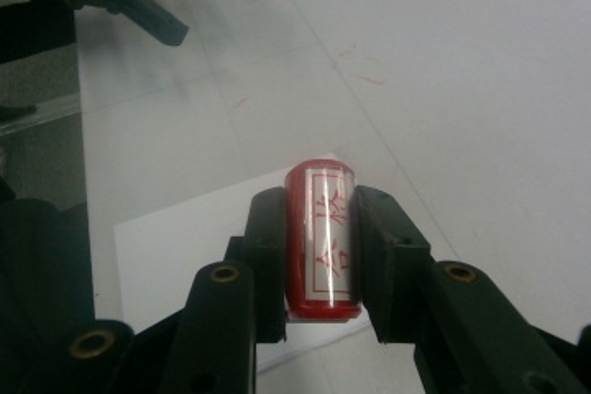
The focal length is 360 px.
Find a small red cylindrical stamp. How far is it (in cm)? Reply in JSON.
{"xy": [319, 183], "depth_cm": 9.9}
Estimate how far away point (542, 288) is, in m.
0.186
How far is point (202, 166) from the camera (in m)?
0.240
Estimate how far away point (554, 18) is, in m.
0.291
